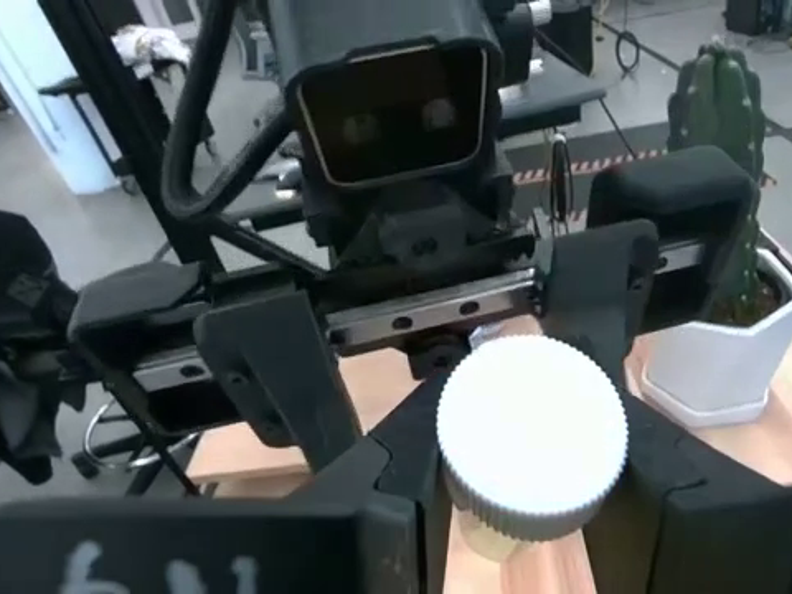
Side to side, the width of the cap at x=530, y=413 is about 0.025 m.
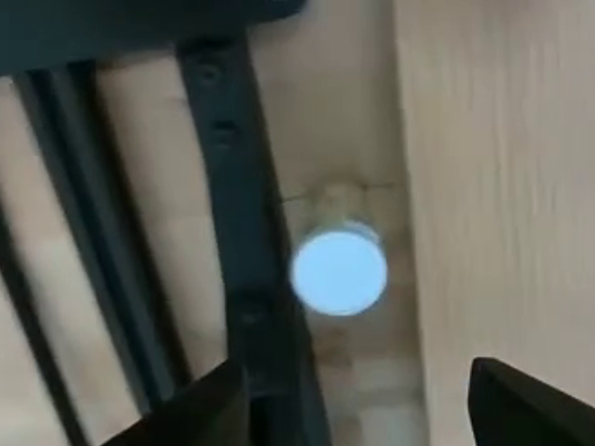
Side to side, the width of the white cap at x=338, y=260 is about 0.026 m.
